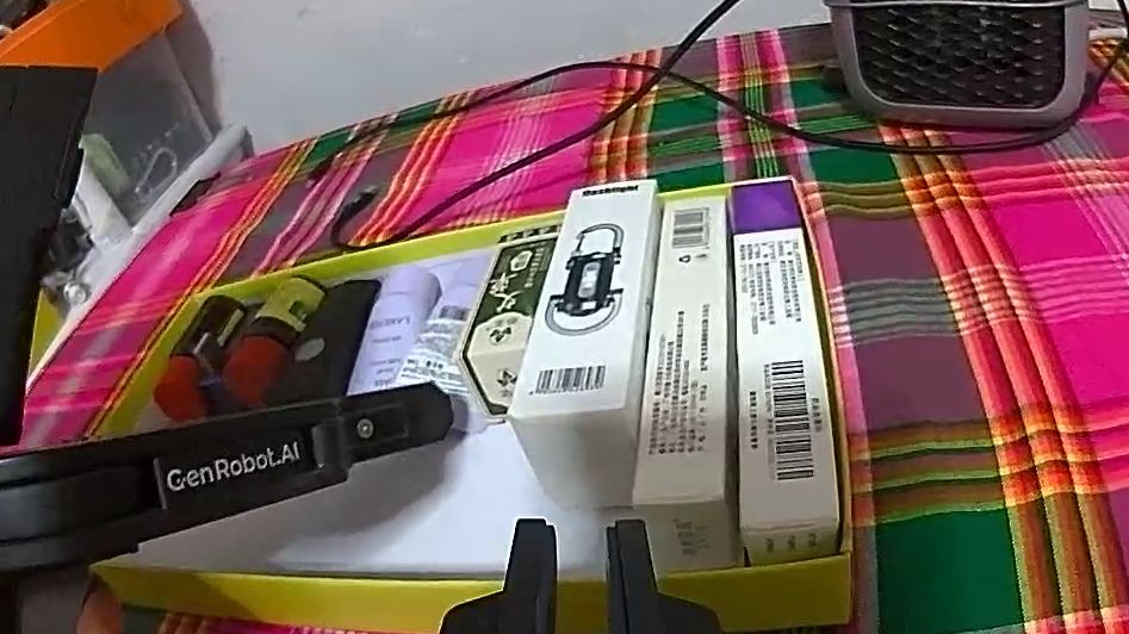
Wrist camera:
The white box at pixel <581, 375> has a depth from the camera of 18.5 centimeters.
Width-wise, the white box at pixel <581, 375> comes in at 3.1 centimeters.
